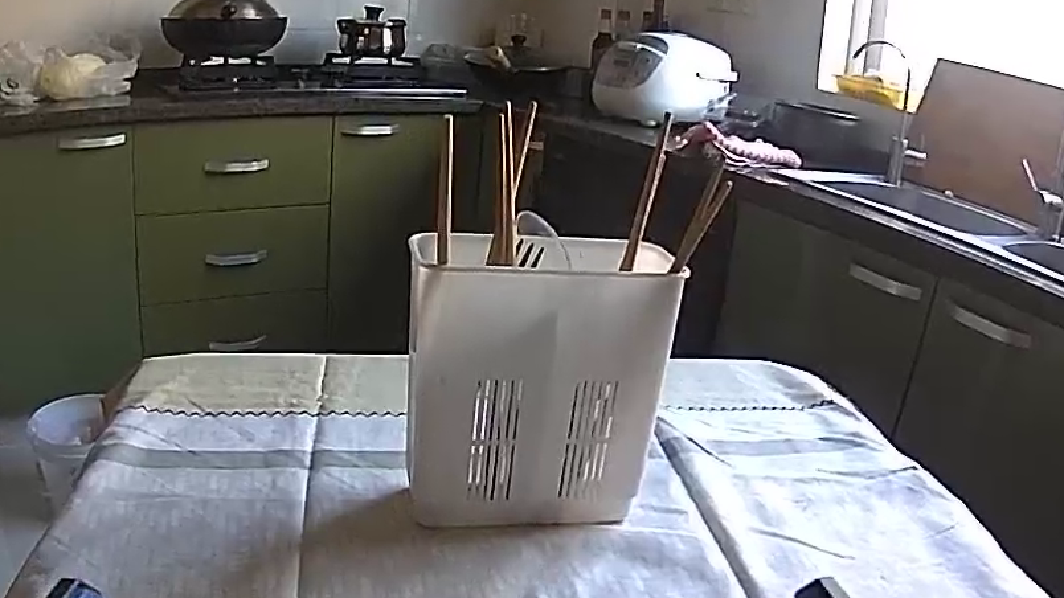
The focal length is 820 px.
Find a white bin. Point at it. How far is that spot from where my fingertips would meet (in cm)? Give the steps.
Where the fingertips would meet: at (445, 576), depth ≈ 13.1 cm
White bin: at (536, 371), depth ≈ 42.3 cm
Ahead = object depth - fingertip depth = 42.3 - 13.1 = 29.2 cm
Right of the fingertips ≈ 4.7 cm
Down from the fingertips ≈ -3.1 cm
Straight-line distance = √(ahead² + right² + down²) = √(29.2² + 4.7² + (-3.1)²) = 29.7 cm
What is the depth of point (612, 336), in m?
0.42
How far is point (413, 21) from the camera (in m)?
2.35
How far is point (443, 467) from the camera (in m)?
0.44
